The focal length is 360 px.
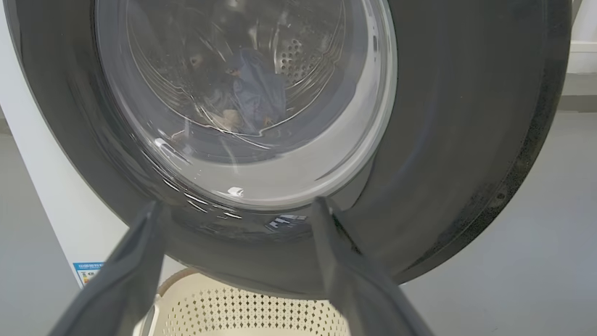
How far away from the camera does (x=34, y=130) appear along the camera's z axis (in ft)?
1.296

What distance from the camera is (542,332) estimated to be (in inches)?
24.97

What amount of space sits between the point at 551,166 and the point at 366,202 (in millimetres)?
1008

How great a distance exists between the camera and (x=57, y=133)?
0.370m

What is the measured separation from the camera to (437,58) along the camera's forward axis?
236mm

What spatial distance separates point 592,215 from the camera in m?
0.901

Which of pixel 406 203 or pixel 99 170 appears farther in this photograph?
pixel 99 170

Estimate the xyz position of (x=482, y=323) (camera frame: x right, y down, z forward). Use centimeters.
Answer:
(30.4, 25.8, 64.1)

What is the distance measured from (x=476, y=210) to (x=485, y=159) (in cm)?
4.0

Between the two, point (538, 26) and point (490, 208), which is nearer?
point (538, 26)

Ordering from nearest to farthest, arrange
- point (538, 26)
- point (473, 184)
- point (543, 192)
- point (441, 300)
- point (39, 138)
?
point (538, 26)
point (473, 184)
point (39, 138)
point (441, 300)
point (543, 192)

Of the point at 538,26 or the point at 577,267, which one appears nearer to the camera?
the point at 538,26

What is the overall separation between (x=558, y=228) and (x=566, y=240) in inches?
1.62

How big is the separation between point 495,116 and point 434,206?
8.1cm

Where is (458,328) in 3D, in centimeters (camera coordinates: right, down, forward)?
(25.9, 26.3, 62.9)

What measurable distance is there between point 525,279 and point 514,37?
0.671 m

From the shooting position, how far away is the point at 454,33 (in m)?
0.221

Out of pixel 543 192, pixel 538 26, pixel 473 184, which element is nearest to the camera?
pixel 538 26

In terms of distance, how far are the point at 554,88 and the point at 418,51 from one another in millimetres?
78

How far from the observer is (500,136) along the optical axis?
0.234 metres

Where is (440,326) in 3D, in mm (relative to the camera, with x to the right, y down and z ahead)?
(231, 260, 627)

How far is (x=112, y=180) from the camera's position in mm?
412

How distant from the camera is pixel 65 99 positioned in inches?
13.93
